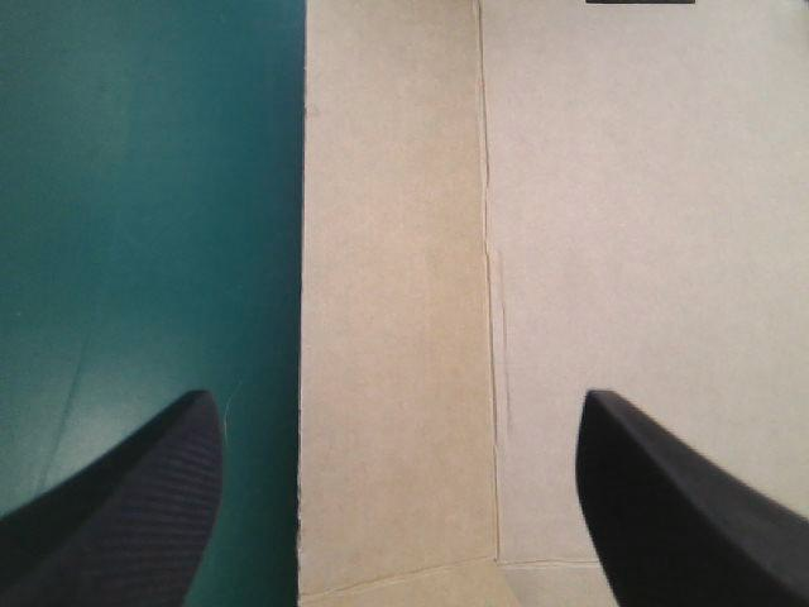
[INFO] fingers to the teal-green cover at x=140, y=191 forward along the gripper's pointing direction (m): 0.21
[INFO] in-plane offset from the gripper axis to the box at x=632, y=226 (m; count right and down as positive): [0.12, 0.02]
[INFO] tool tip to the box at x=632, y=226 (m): 0.24
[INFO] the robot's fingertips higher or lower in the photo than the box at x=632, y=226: lower
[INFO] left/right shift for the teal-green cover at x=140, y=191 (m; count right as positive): -0.13
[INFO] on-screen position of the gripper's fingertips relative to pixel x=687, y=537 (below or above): above
